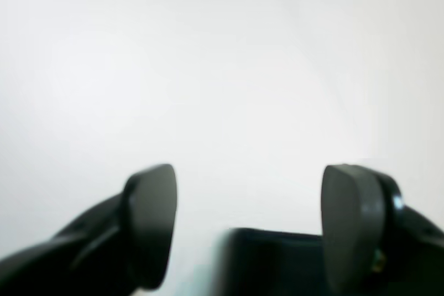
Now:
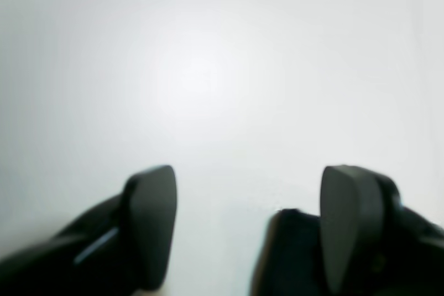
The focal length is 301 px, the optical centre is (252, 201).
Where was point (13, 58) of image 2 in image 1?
out of view
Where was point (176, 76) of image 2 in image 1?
out of view
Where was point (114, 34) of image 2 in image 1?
out of view
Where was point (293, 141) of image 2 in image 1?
out of view
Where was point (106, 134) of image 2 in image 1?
out of view
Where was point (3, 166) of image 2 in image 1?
out of view
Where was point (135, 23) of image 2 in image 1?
out of view
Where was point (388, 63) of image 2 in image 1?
out of view
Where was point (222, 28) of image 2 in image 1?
out of view
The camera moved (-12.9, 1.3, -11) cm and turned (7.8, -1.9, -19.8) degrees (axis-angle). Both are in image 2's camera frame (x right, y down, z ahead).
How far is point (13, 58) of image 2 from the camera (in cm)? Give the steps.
In image 1: out of view, so can't triangulate
Depth ≈ 15.5 cm
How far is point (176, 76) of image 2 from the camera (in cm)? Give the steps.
In image 1: out of view, so can't triangulate
Depth ≈ 19.7 cm
